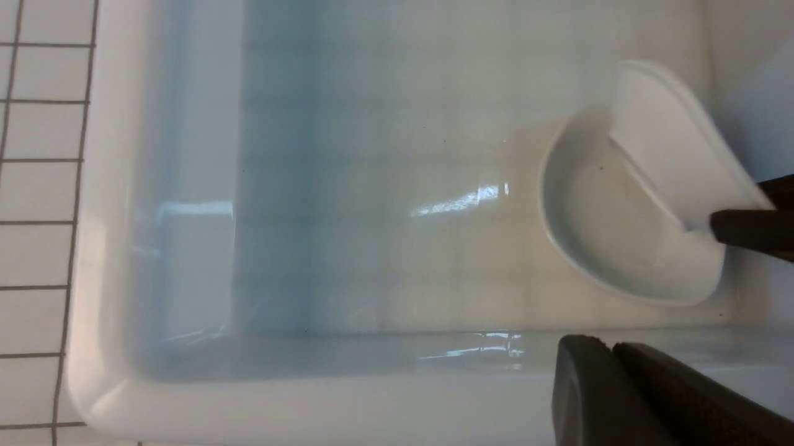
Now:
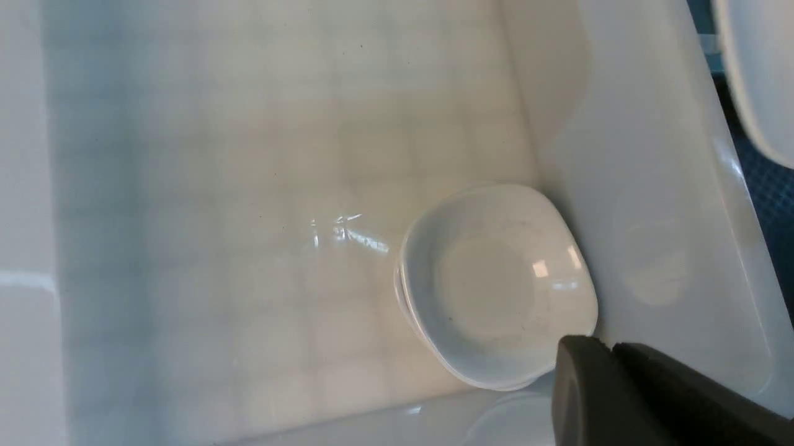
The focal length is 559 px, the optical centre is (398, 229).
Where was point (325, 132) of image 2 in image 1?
[491, 48]
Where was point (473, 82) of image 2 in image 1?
[653, 12]
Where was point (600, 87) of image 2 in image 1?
out of view
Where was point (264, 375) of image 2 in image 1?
[408, 277]
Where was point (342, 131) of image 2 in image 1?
[509, 49]
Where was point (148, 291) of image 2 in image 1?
[311, 182]
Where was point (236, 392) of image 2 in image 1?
[381, 288]
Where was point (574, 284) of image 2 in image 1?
hidden
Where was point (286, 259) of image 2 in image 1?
[440, 170]
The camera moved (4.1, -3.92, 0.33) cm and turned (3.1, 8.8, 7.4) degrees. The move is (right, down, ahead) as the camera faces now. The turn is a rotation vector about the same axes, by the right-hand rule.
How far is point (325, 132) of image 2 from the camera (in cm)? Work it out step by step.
Same point in image 1: (491, 48)
Lens distortion: small
Corrected for the turn = (491, 48) rotated by (-3.1, -8.8, -7.4) degrees = (382, 78)
Shift in x = 382 - 325 = 57 px
Pixels from centre = 382 - 398 = -16 px
Depth = (focal length · move right - pixels from centre · move ahead) / shift = (559 · 4.1 - (-16) · 0.33) / 57 = (2291.9 - (-5.28)) / 57 = 2297.18 / 57 = 40.3 cm
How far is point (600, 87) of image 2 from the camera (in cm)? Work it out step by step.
Same point in image 1: out of view, so can't triangulate
Depth by eye ≈ 36.1 cm
